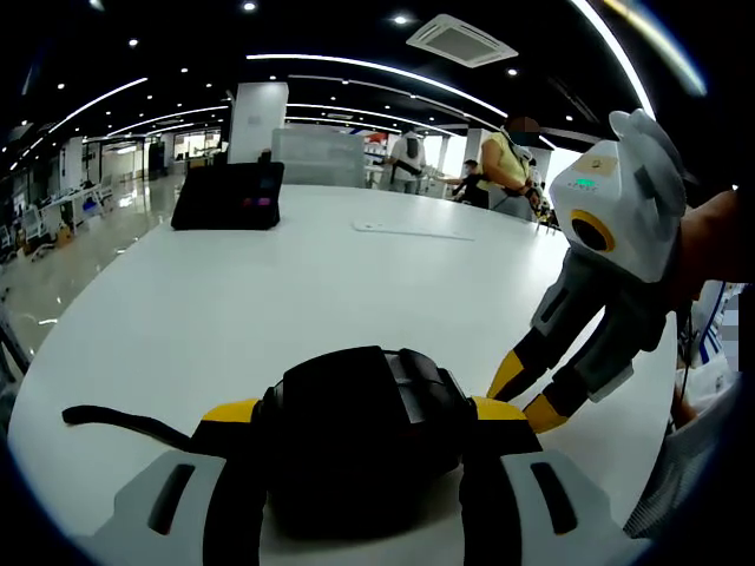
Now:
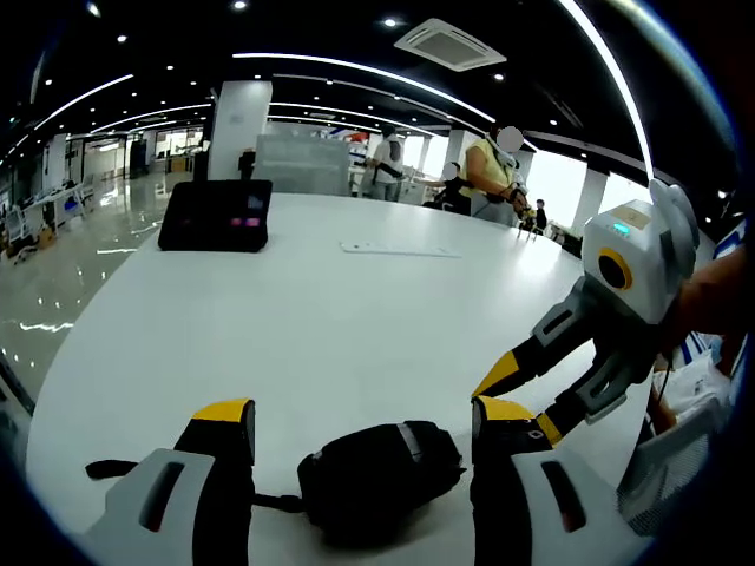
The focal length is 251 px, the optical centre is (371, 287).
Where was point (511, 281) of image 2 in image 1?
[528, 264]
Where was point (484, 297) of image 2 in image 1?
[499, 275]
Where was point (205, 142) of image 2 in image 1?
[224, 143]
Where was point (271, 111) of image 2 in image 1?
[289, 112]
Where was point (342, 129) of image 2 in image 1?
[360, 129]
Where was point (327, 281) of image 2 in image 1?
[335, 254]
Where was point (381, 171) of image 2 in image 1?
[399, 169]
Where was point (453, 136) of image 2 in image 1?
[471, 135]
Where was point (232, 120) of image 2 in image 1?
[250, 122]
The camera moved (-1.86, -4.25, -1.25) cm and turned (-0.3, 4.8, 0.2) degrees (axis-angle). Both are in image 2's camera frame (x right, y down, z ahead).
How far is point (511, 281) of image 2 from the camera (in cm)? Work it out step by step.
Match in image 1: (528, 264)
Lens distortion: too large to triangulate
Depth ≈ 54.6 cm
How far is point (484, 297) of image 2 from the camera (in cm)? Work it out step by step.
Match in image 1: (499, 275)
Lens distortion: too large to triangulate
Depth ≈ 43.5 cm
